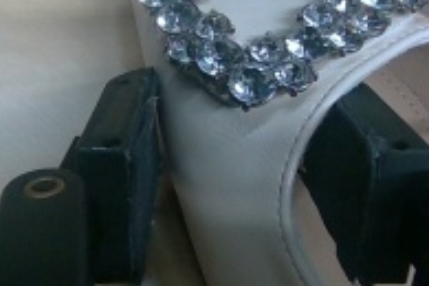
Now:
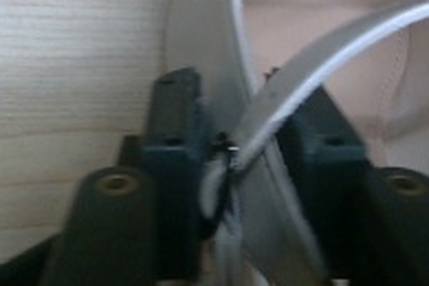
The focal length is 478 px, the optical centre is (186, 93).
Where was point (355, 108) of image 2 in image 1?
hidden
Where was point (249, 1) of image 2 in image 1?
hidden
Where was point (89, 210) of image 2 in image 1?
on the gripper
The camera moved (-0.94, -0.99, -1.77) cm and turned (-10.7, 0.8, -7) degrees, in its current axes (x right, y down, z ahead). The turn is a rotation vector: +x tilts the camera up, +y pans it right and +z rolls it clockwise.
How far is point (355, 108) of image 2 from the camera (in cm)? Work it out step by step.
Match in image 1: hidden, so can't triangulate
Depth ≈ 14.0 cm
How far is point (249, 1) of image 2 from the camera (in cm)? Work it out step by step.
Match in image 1: hidden, so can't triangulate
Depth ≈ 14.4 cm
